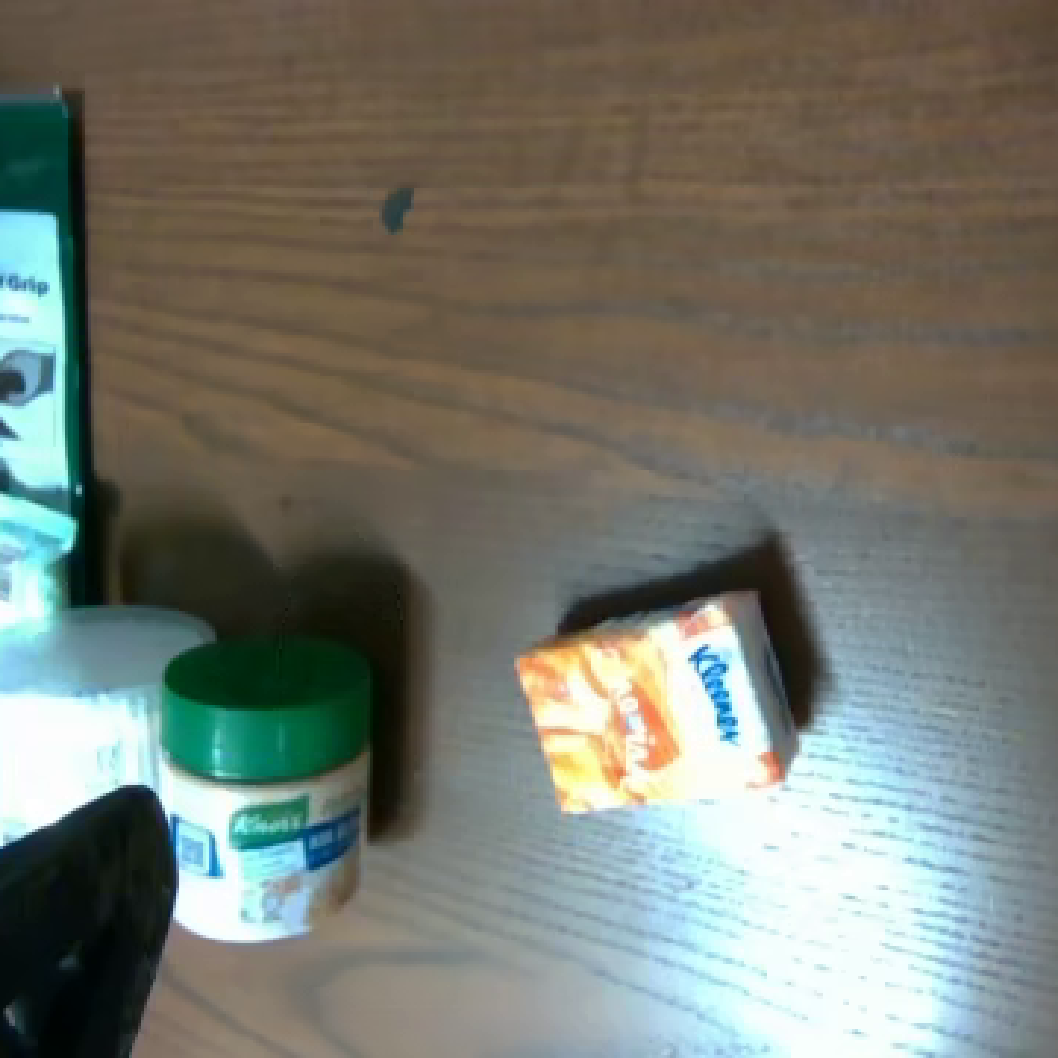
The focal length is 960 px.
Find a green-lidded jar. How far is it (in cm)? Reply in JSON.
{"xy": [268, 695], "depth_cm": 29.7}
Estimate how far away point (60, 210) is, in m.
0.35
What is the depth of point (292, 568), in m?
0.35
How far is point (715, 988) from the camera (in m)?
0.31
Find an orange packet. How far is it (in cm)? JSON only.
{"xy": [653, 689], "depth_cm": 26.6}
